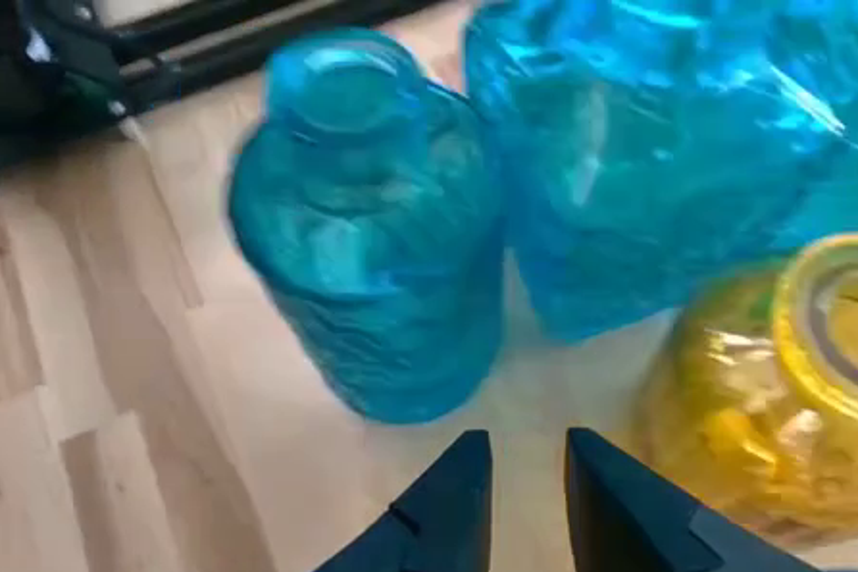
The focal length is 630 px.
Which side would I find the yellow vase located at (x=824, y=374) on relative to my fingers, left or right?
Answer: Right.
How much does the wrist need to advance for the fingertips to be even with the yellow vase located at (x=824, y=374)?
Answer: About 0.5 inches.
